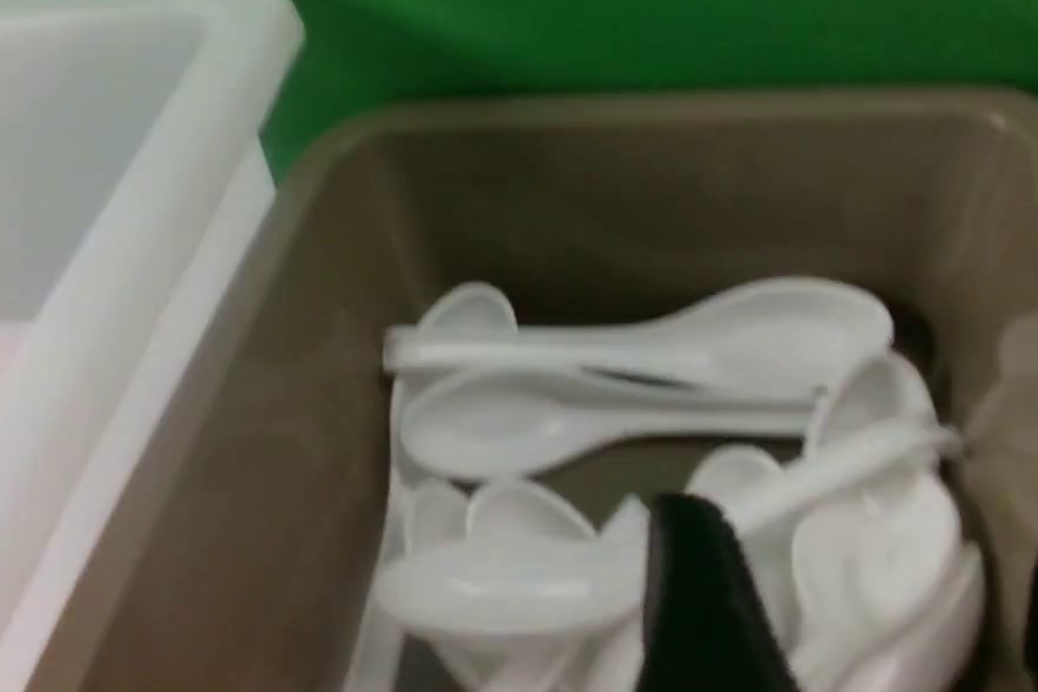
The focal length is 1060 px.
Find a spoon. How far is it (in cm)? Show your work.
Location: (770, 338)
Edges: (386, 339), (890, 339)
Size in the image = 890 − 386 = 504 px
True size ≈ 14.7 cm
Distance from the camera = focal length × true size ÷ size in the image = 1060 × 14.7 ÷ 504 = 30.9 cm
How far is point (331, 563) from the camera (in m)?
0.31
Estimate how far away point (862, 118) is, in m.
0.29
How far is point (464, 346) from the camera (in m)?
0.32
